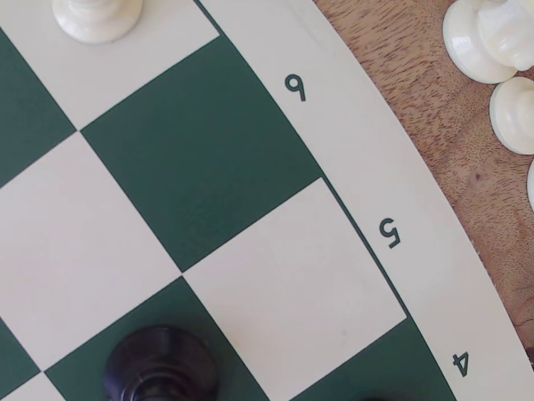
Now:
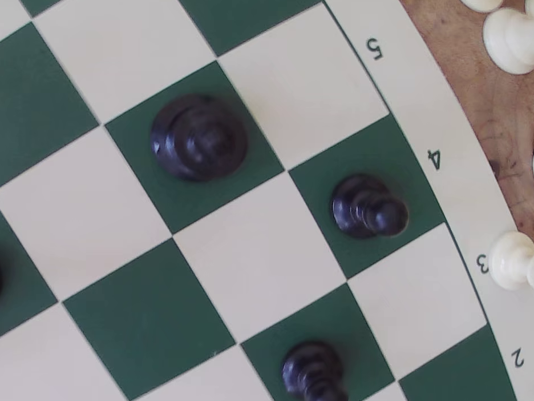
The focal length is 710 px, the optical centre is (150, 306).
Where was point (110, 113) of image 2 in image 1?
[51, 357]
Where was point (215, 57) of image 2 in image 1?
[181, 273]
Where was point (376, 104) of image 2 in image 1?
[391, 307]
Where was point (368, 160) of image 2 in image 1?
[378, 379]
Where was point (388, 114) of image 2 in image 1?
[406, 318]
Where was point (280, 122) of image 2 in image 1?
[268, 349]
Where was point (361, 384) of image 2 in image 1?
out of view
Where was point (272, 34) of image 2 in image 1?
[253, 233]
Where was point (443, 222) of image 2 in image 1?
out of view
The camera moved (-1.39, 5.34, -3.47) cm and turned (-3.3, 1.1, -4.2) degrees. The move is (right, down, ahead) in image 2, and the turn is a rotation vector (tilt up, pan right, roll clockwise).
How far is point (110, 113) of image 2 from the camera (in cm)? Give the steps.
Match in image 1: (51, 357)
Lens distortion: too large to triangulate
Depth ≈ 18.8 cm
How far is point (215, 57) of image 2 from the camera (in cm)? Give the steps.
Match in image 1: (181, 273)
Lens distortion: too large to triangulate
Depth ≈ 18.3 cm
